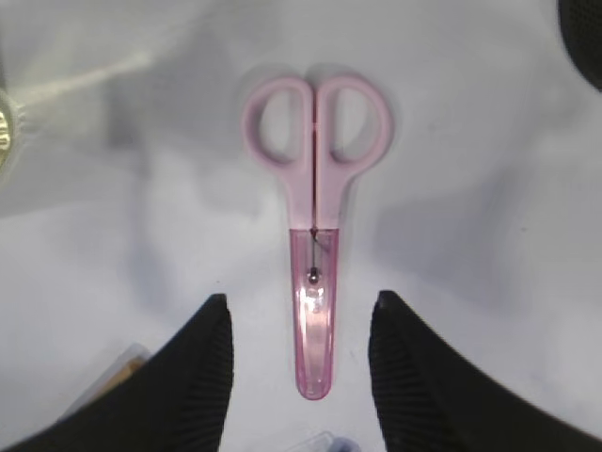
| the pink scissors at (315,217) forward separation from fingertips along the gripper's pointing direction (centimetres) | 5.6 |
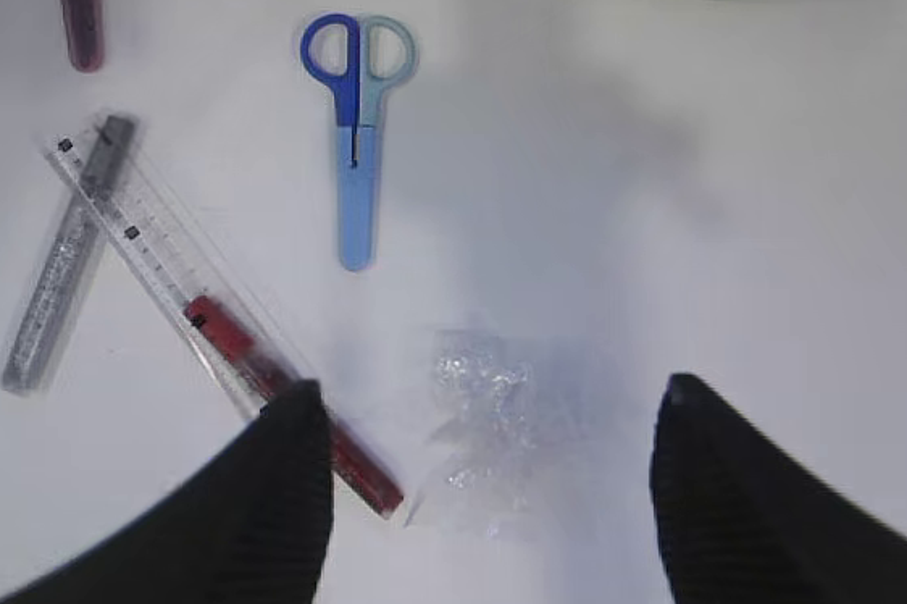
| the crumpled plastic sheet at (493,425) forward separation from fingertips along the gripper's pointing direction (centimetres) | 19.7 |
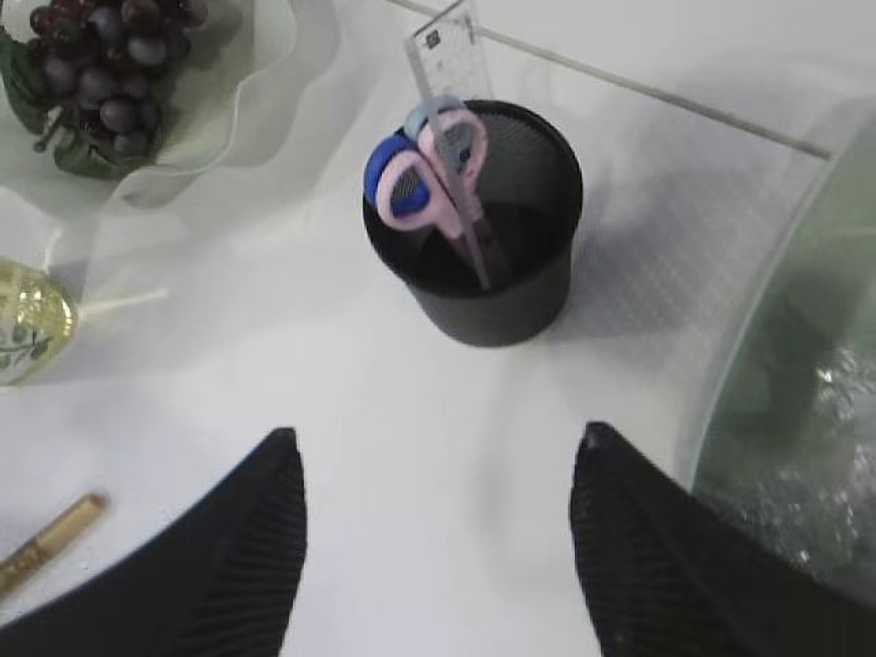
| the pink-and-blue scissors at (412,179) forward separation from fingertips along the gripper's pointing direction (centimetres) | 14.9 |
